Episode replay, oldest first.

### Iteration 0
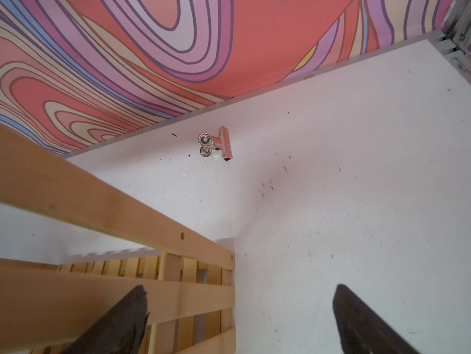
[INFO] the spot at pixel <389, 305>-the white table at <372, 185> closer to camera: spot at pixel <389, 305>
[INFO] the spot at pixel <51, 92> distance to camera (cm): 40.5

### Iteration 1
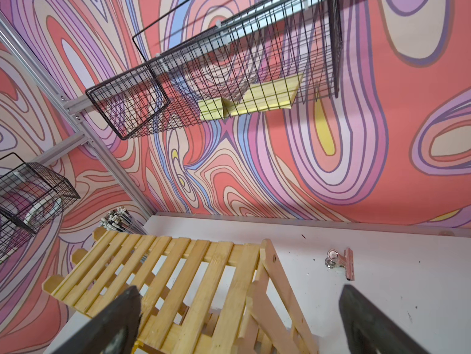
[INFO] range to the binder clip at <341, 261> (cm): 43.0
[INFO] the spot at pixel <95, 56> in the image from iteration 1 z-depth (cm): 54.7
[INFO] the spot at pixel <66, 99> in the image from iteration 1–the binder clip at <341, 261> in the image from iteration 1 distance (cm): 89.5
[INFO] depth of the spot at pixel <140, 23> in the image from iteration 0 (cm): 33.0
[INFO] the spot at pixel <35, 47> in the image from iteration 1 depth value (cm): 60.6
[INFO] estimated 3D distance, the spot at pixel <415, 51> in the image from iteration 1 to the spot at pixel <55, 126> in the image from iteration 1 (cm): 91.6
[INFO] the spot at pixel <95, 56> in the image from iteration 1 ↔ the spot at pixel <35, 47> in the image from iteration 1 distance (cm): 22.2
